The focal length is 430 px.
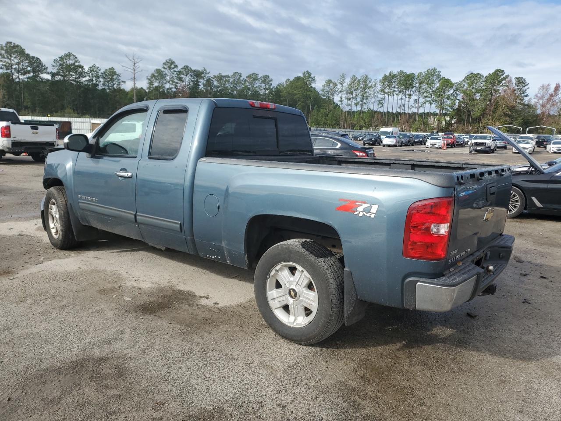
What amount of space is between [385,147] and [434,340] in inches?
2110

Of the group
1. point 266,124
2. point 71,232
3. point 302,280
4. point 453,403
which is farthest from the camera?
point 71,232

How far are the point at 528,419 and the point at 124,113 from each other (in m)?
4.53

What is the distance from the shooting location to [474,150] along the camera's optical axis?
149 ft

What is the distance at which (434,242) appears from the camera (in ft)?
8.98

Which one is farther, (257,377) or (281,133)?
(281,133)

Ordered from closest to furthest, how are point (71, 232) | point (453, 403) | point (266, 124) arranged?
point (453, 403) < point (266, 124) < point (71, 232)

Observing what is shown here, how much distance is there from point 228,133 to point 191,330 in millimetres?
1878

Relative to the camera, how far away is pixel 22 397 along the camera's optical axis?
2639mm

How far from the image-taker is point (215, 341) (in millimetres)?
3395

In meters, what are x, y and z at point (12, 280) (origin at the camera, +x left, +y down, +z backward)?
(2.82, 0.74, -4.58)

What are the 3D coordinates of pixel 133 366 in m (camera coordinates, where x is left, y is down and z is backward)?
(1.02, 1.08, -3.01)

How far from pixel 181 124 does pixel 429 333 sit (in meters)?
2.95

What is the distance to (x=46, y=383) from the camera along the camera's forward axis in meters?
2.78

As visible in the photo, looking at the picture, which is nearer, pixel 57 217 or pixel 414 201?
pixel 414 201

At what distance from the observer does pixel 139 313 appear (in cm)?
387

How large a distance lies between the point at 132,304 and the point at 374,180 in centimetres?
258

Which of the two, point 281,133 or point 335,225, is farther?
point 281,133

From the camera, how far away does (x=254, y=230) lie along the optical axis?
371cm

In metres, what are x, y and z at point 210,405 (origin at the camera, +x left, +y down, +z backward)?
(0.42, 1.17, -2.62)

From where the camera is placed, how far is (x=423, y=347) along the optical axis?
3438mm

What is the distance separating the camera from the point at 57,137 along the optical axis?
17.2 m

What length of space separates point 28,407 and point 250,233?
1933 mm
